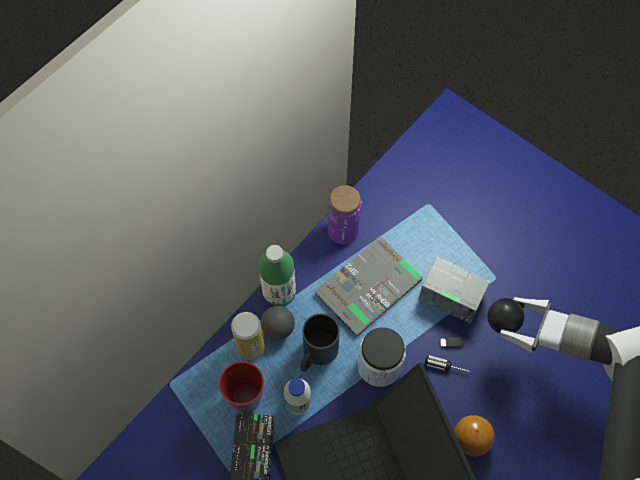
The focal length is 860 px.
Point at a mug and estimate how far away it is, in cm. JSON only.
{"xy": [320, 336], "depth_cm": 169.3}
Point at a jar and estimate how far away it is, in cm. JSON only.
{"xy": [381, 356], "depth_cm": 156.0}
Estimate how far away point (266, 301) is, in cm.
172.6
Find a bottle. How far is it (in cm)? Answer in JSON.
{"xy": [297, 396], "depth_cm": 154.8}
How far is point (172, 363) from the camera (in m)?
2.472
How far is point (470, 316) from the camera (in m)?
1.677
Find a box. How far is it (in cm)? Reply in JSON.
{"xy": [453, 289], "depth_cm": 166.1}
